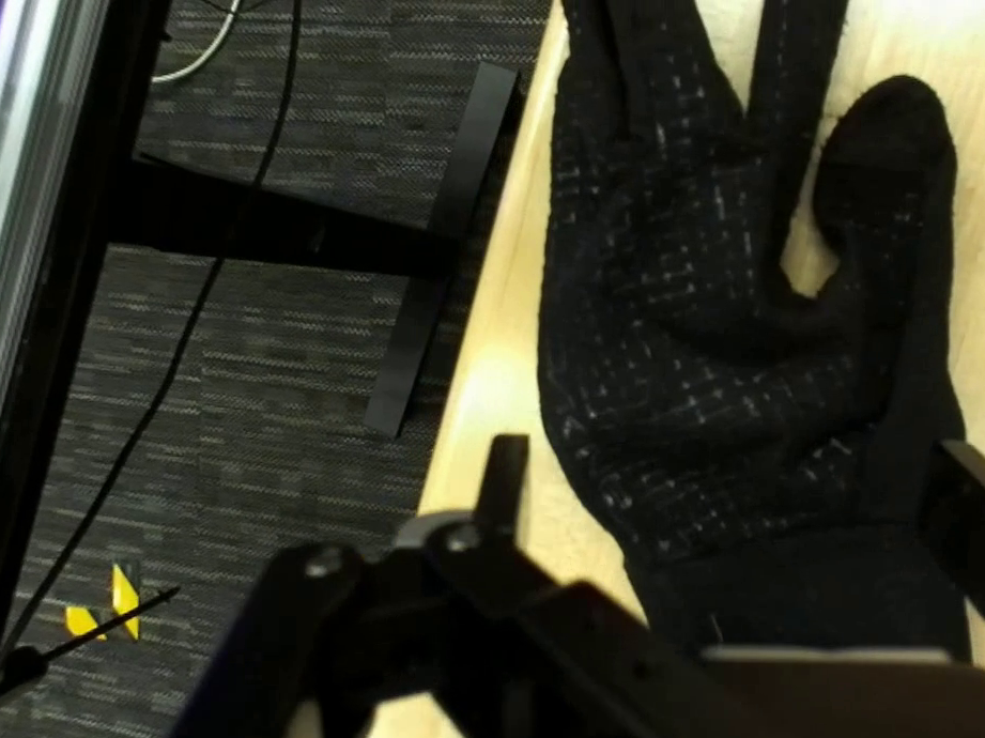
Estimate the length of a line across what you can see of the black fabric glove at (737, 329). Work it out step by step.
Real size ≈ 9.7 cm
Edges: (540, 333), (946, 325)
Size in pixels = sqrt((946 - 540)^2 + (333 - 325)^2) = 406 px
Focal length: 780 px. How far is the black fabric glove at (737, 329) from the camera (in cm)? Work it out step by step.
Depth = focal length * real size / size in pixels = 780 * 9.7 / 406 = 18.6 cm
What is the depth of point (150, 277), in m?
1.337
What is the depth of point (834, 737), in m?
0.081
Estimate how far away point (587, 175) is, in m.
0.190
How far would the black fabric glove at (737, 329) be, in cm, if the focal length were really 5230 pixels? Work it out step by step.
Depth = focal length * real size / size in pixels = 5230 * 9.7 / 406 = 125.0 cm
